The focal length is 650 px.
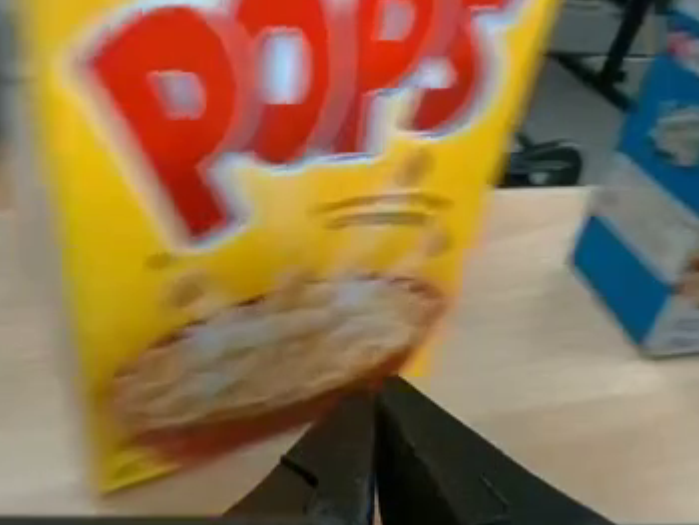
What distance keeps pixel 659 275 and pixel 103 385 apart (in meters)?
0.133

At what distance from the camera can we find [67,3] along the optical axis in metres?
0.066

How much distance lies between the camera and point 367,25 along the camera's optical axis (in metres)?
0.084

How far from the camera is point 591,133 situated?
9.104 ft

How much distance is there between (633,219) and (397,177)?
0.097m

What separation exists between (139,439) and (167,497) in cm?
1.5

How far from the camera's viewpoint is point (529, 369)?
6.35 inches

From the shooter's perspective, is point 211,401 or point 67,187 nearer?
point 67,187

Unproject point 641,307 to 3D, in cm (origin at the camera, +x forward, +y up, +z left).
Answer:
(17.1, -1.2, -7.5)

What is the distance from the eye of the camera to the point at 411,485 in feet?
0.247

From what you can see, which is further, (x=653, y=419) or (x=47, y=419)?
(x=653, y=419)

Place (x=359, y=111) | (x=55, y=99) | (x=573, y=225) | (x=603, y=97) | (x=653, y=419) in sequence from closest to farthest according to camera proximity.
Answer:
(x=55, y=99) → (x=359, y=111) → (x=653, y=419) → (x=573, y=225) → (x=603, y=97)

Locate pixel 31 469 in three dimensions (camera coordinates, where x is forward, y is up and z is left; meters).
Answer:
(0.115, -0.038, 0.059)

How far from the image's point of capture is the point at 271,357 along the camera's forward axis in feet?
0.369

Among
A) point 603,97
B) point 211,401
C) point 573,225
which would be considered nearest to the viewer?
point 211,401

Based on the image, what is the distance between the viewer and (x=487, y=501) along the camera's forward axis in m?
0.063

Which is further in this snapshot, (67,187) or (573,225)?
(573,225)

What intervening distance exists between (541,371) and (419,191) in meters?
0.077

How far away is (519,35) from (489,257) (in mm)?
105

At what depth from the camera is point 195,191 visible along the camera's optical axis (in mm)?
86

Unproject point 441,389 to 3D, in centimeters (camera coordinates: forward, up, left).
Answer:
(15.1, -3.0, -2.1)

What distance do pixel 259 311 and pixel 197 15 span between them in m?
0.047

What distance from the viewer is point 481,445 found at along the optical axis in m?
0.076
